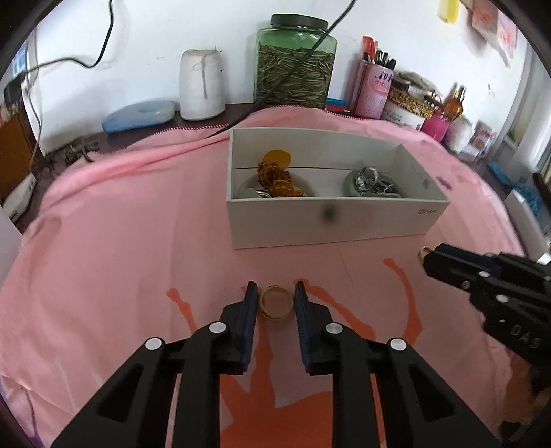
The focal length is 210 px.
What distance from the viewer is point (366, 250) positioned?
157 millimetres

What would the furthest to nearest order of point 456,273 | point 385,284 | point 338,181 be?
1. point 338,181
2. point 385,284
3. point 456,273

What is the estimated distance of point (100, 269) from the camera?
0.405 ft

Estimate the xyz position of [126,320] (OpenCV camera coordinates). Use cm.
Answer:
(-9.9, 5.7, 10.6)

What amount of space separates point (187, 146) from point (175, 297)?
163 millimetres

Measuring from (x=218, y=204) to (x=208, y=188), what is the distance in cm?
2.3

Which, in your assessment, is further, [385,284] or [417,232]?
[417,232]

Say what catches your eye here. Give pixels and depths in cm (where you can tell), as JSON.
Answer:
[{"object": "pink cloth", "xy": [121, 258], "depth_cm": 13.2}, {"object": "pale ring", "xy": [276, 303]}]

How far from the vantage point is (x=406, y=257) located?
157 millimetres

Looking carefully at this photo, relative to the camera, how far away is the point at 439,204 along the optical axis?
0.457 ft

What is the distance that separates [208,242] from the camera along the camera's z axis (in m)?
0.149

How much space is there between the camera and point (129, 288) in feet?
0.392

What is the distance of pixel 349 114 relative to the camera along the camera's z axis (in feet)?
1.095

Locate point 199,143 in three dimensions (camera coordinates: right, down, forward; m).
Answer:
(-0.085, -0.101, 0.208)

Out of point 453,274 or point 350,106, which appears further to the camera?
point 350,106

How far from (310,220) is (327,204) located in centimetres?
1.6

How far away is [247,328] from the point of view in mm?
82

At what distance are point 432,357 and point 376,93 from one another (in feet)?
1.294
